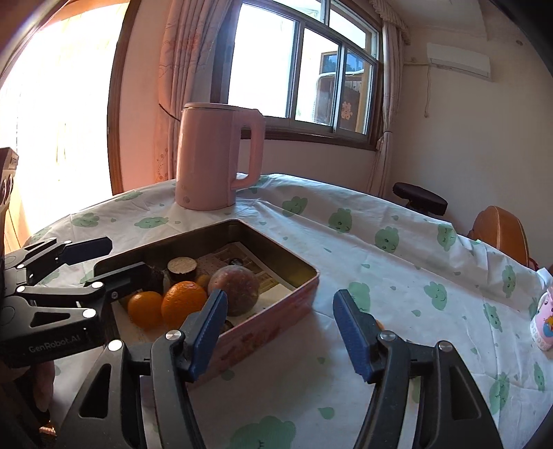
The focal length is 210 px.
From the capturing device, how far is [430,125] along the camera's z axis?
5.407ft

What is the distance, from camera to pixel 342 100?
1532mm

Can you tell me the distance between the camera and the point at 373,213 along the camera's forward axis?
361 millimetres

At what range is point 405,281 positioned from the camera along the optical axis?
0.863 feet

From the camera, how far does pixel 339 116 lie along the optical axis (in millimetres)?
1614

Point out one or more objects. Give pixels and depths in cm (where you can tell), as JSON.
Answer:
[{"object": "pink metal tin", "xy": [277, 321], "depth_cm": 16.7}, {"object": "pink kettle", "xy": [214, 155], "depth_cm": 36.9}, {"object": "purplish round fruit", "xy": [235, 288], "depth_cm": 17.6}, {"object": "small pink cup", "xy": [544, 321]}]

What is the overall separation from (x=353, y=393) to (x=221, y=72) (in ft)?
4.241

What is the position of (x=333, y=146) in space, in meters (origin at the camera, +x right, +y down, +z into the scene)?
(0.453, -0.762, 1.614)

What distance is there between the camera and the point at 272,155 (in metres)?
1.314

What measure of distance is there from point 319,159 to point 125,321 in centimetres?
165.7

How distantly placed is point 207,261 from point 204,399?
0.587ft

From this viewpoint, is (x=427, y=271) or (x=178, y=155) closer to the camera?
(x=427, y=271)

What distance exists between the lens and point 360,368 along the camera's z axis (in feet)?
0.223

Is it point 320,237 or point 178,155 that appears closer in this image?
point 320,237

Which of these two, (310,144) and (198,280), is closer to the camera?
(198,280)

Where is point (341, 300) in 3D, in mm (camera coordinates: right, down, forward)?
(33, 32, 104)

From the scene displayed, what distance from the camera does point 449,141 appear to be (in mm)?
1542

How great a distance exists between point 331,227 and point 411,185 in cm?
202.5
